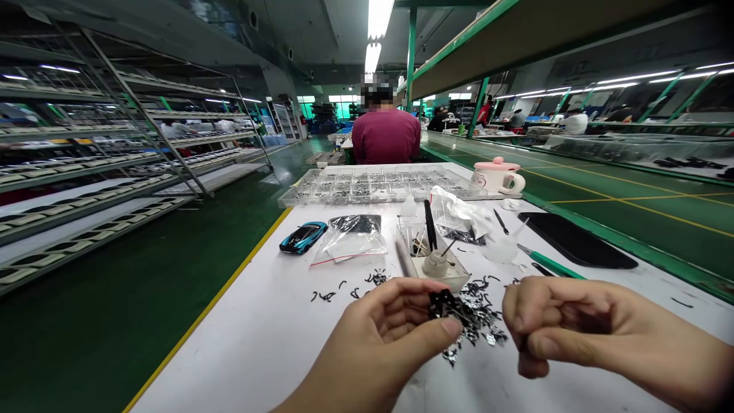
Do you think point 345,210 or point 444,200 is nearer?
point 444,200

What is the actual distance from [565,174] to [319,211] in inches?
36.73

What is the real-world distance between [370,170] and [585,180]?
30.47 inches

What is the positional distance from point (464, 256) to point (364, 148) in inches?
40.17

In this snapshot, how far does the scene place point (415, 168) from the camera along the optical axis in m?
0.69

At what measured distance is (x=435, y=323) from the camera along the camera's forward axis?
11.6 centimetres

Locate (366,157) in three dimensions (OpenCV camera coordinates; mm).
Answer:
(-49, -412, 1171)

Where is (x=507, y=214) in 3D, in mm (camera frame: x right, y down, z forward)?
(303, 24, 412)

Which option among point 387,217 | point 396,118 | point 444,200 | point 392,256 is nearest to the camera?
point 392,256

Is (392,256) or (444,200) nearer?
(392,256)

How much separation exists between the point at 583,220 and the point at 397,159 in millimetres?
908

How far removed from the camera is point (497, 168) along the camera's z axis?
1.556 ft

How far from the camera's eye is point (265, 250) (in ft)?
1.00

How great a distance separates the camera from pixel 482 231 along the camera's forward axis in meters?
0.32

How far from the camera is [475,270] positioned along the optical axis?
0.26 meters

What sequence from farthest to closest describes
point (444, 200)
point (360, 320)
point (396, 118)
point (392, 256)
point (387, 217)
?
point (396, 118), point (387, 217), point (444, 200), point (392, 256), point (360, 320)

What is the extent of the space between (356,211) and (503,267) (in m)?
0.30

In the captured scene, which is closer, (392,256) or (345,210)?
(392,256)

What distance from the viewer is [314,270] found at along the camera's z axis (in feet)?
0.87

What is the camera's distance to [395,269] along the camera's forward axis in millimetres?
266

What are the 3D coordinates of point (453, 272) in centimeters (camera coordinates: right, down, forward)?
(9.8, 10.9, 22.7)

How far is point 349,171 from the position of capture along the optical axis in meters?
0.68

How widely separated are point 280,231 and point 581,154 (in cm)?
145.8
